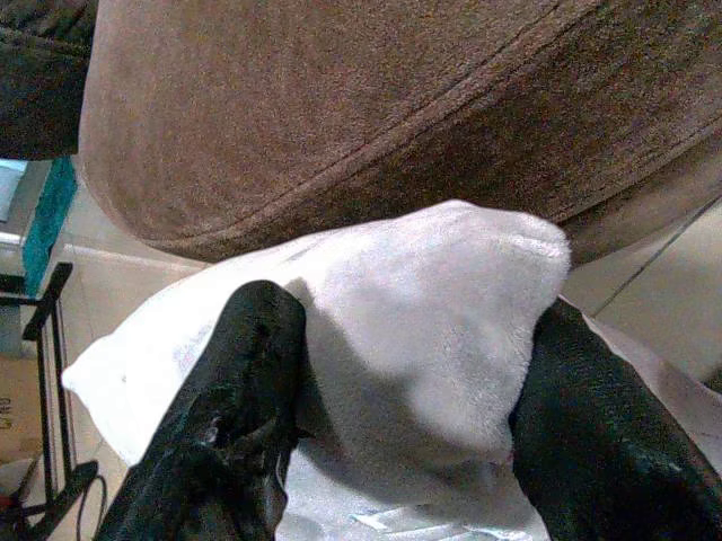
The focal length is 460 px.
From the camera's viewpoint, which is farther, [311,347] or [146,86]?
[146,86]

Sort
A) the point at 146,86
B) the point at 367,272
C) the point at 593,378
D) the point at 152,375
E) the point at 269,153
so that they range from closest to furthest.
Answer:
1. the point at 593,378
2. the point at 367,272
3. the point at 152,375
4. the point at 269,153
5. the point at 146,86

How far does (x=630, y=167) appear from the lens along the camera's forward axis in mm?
190

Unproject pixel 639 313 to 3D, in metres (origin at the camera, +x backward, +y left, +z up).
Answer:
(-0.403, -0.250, -0.043)

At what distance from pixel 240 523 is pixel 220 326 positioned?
0.031 m

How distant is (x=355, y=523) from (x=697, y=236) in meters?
0.419

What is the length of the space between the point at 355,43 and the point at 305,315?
9.3cm

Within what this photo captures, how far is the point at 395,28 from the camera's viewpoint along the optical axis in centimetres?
13.2

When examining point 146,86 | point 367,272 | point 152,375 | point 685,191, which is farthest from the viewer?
point 685,191

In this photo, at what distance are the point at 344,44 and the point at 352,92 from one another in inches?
0.57

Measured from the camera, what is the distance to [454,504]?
0.279ft

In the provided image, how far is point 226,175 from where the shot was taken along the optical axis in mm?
199

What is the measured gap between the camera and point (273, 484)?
2.66 inches

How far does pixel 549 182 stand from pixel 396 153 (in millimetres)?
75

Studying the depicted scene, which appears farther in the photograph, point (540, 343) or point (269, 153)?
point (269, 153)

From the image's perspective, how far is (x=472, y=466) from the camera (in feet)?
0.263

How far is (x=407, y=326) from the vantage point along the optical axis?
3.12 inches

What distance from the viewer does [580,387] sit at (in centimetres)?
6.7

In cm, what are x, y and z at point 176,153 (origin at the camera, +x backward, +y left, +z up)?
(-21.9, 8.8, 5.4)

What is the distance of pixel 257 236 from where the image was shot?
204 millimetres

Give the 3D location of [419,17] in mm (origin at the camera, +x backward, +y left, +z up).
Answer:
(-127, -17, 70)

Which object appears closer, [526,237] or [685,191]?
[526,237]

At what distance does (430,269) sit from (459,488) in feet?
0.133
